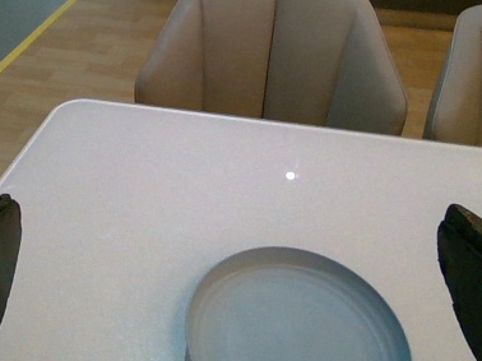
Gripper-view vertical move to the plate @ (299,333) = Down.
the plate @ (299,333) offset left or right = Right by 10 cm.
